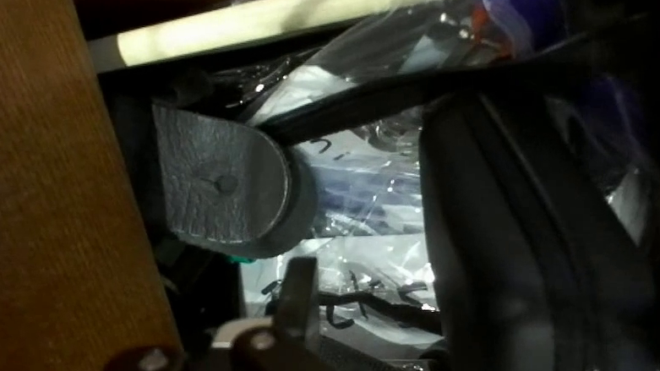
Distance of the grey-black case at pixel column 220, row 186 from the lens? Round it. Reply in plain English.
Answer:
Seen from the camera, the grey-black case at pixel column 220, row 186 lies at a depth of 0.27 m.
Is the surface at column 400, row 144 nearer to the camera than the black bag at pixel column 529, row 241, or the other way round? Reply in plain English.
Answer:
Of the black bag at pixel column 529, row 241 and the surface at column 400, row 144, the lower depth value goes to the black bag at pixel column 529, row 241.
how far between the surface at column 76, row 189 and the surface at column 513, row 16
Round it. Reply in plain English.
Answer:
Measured point to point, the surface at column 76, row 189 and the surface at column 513, row 16 are 0.15 m apart.
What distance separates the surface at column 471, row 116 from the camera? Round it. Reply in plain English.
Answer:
In this image, the depth of the surface at column 471, row 116 is roughly 0.20 m.
